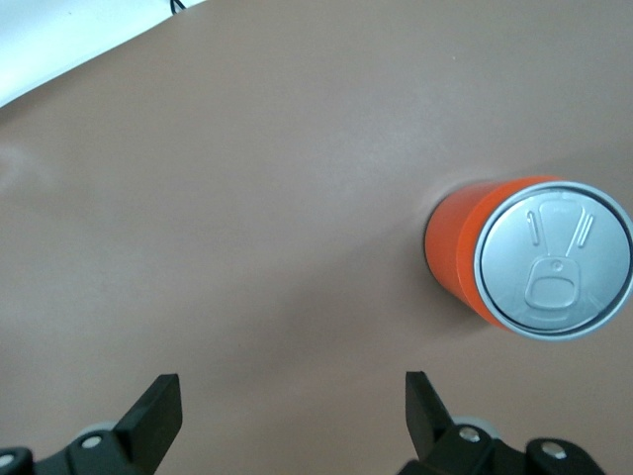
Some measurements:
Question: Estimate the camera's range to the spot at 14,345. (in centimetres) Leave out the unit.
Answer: 66.1

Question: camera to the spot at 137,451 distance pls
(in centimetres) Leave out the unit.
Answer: 11.6

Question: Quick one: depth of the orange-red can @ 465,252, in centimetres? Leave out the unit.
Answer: 41.5

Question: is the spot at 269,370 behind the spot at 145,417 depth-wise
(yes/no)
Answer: Yes

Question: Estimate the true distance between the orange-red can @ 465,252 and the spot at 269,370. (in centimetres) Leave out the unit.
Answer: 38.4

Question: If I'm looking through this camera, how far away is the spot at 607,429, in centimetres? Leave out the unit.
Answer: 60.4

